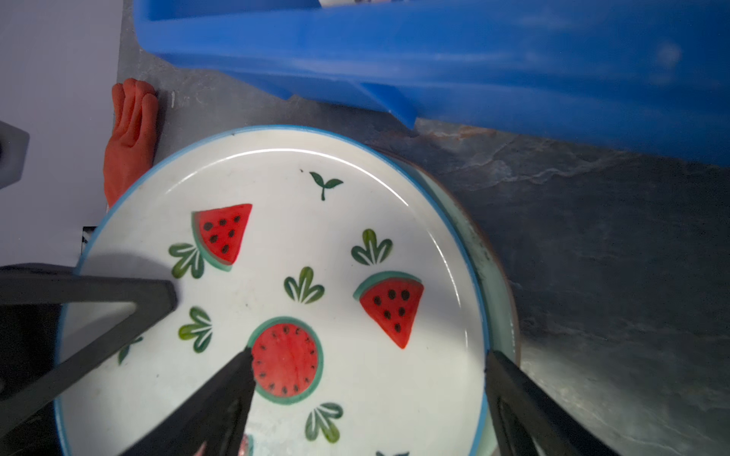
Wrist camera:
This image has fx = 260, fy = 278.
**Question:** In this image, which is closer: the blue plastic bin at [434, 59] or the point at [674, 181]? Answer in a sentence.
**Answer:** The blue plastic bin at [434, 59] is closer.

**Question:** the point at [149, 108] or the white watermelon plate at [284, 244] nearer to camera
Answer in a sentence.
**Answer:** I'd say the white watermelon plate at [284, 244].

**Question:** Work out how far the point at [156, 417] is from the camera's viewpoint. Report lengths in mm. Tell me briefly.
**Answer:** Depth: 132 mm.

